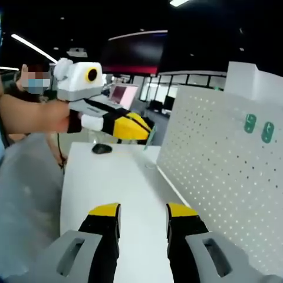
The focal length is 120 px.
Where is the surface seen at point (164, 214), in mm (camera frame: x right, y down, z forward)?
(68, 214, 319)

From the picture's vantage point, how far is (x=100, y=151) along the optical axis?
0.552 metres

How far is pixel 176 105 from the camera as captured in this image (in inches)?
18.28

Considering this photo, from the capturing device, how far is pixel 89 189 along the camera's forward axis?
346mm

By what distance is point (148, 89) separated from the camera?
5.354 m

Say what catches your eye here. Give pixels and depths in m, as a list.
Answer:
- white table (111, 182): 0.400 m

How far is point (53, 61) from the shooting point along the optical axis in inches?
129.61

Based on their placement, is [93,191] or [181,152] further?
[181,152]

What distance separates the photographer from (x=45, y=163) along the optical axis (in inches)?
11.37

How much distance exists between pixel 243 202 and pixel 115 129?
12.44 inches

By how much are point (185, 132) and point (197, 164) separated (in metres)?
0.120

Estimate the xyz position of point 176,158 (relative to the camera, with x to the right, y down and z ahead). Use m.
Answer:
(0.129, 0.064, 0.446)

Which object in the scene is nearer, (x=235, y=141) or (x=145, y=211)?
(x=235, y=141)

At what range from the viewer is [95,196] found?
1.075 feet

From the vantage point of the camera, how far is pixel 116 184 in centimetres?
40.0

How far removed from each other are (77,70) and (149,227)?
0.370 metres

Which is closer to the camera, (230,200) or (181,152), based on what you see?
(230,200)

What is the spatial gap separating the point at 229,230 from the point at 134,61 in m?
0.935
